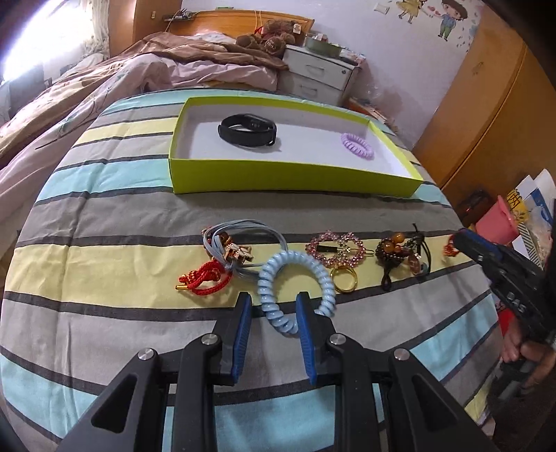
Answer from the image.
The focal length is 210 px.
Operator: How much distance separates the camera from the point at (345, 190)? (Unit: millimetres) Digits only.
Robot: 201
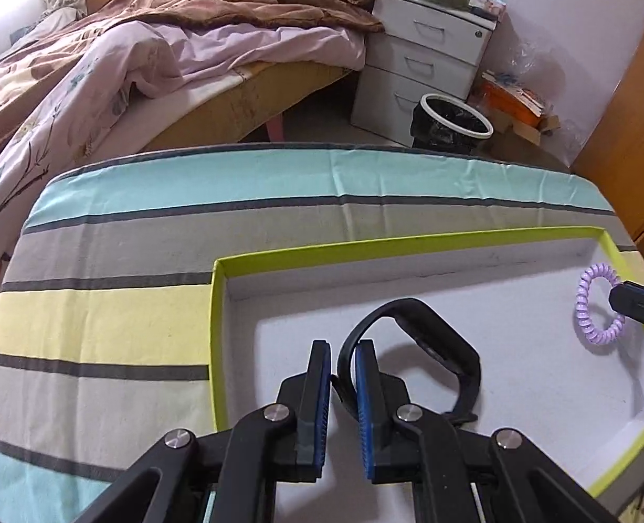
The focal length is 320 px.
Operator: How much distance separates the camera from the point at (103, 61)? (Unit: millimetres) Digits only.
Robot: 323
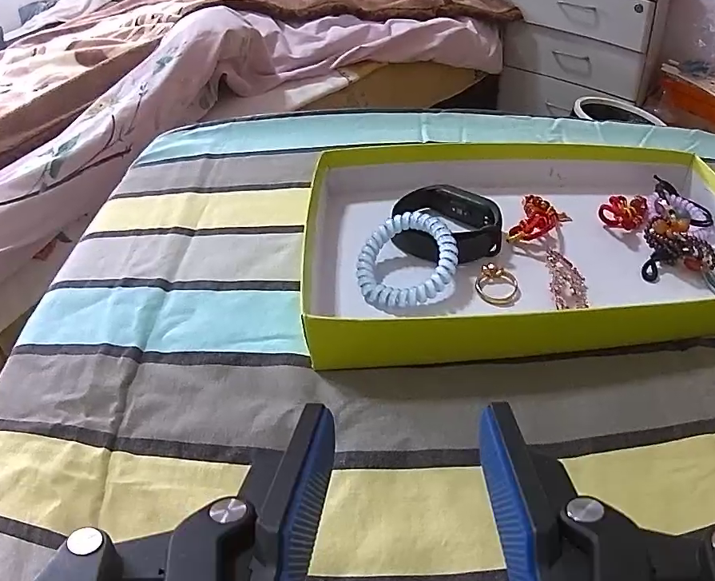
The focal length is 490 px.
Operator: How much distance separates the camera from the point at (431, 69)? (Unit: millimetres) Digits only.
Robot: 1009
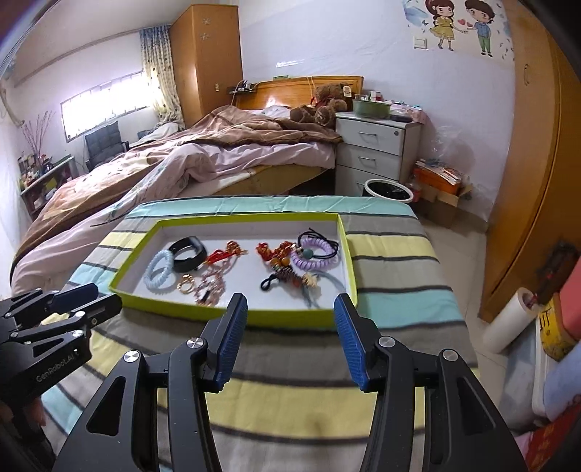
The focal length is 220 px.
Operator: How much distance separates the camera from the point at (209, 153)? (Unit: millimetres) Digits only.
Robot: 812
